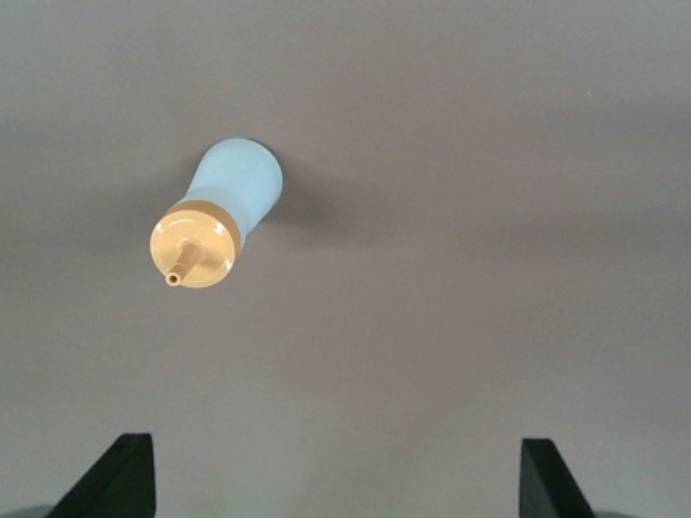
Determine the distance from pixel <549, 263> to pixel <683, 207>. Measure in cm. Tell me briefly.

The distance from pixel <549, 263> to pixel <683, 207> is 12.6 centimetres.

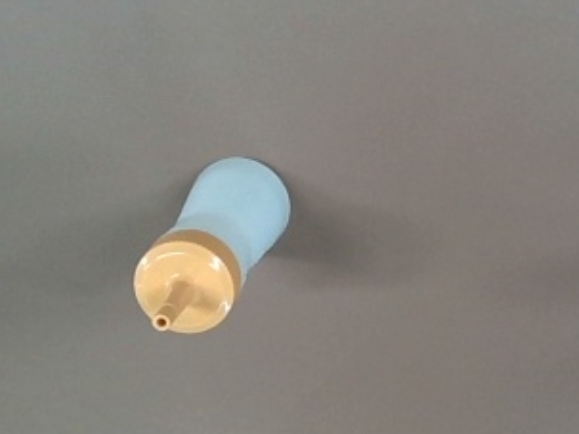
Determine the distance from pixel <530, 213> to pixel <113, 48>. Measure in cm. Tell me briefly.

The distance from pixel <530, 213> to pixel <113, 48> is 31.0 centimetres.

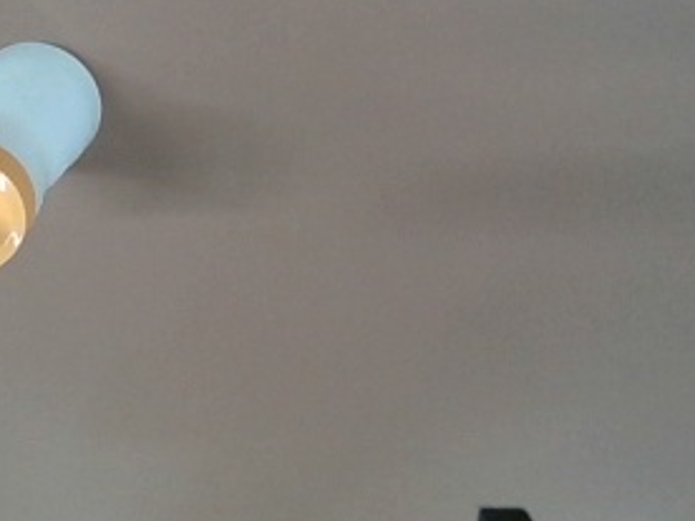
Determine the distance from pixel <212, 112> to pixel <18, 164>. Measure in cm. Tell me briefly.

The distance from pixel <212, 112> to pixel <18, 164> is 15.9 centimetres.

